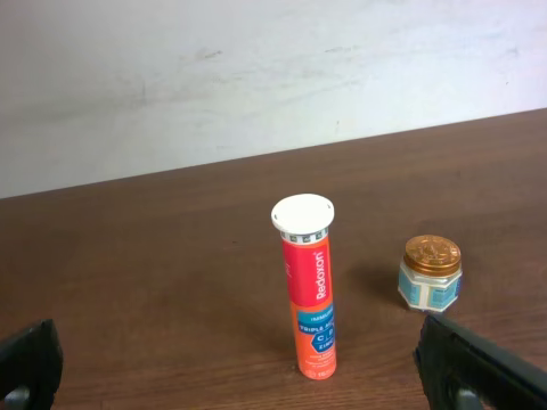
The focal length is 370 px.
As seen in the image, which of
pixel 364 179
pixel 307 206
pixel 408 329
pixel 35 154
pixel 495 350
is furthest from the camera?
pixel 35 154

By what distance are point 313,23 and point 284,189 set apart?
24.8 centimetres

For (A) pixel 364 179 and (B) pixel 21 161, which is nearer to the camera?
(A) pixel 364 179

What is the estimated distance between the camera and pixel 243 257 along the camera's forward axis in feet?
1.300

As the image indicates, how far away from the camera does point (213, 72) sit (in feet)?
1.849

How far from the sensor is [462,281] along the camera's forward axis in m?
0.330

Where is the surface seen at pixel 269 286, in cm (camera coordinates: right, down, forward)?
(-0.4, 7.8, 35.4)

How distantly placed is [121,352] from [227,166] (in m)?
0.364

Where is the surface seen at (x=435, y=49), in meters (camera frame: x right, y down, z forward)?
(0.243, -0.234, 0.576)

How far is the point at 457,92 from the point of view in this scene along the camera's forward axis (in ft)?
2.010

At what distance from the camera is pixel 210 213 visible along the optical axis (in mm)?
488

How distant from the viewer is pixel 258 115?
603 mm

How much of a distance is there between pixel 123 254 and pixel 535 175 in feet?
1.636

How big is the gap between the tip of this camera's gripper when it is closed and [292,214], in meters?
0.112

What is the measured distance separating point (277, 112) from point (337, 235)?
0.900 ft

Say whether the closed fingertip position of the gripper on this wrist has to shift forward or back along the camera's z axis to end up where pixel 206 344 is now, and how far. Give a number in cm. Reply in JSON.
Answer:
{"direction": "forward", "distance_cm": 20.8}

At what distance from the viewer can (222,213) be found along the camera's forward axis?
1.587 ft

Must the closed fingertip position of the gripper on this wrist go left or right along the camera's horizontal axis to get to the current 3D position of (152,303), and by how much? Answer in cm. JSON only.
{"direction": "left", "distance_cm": 10.9}

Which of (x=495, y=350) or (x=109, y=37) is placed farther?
(x=109, y=37)

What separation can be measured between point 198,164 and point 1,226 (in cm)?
32.6

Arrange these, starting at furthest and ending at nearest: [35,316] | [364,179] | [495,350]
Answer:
[364,179] > [35,316] > [495,350]

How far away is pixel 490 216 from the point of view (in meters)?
0.404

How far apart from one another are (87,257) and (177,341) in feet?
0.654

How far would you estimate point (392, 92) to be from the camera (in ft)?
1.979

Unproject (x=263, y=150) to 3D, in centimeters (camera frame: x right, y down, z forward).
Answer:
(-1.8, -9.2, 63.4)

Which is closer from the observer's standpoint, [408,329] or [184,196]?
[408,329]

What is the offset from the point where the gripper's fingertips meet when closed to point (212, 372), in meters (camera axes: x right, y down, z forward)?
(-0.038, 0.094, 0.184)
